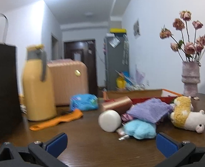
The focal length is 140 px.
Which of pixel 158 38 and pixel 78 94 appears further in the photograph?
pixel 158 38

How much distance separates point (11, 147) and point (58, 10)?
404.5 cm

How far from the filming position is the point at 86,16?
404.9cm

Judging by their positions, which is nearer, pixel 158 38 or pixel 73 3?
pixel 158 38

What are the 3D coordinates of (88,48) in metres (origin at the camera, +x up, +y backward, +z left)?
(1.276, -4.959, 0.531)

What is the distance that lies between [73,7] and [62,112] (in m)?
3.53

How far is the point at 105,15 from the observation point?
401.6cm

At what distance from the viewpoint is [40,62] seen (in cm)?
51.1

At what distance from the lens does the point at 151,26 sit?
183.9 centimetres

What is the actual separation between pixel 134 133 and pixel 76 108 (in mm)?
362

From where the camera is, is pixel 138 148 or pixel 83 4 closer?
pixel 138 148

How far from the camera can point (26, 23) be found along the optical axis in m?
2.65

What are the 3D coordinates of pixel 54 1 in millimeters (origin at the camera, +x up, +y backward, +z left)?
(2004, -2814, 1191)

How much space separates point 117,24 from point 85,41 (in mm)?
1516

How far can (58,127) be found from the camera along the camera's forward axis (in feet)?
1.43

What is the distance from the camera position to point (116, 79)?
125.54 inches

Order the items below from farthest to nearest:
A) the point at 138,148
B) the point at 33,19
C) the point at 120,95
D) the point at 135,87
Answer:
the point at 33,19
the point at 135,87
the point at 120,95
the point at 138,148

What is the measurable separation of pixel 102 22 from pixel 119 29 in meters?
1.53

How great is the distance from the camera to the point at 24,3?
2529 mm

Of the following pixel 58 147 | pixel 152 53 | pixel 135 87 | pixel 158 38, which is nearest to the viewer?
pixel 58 147

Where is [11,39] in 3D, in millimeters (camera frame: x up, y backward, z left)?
(1071, -2632, 2120)

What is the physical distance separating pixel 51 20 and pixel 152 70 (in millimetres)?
3057

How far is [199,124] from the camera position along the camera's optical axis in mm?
303
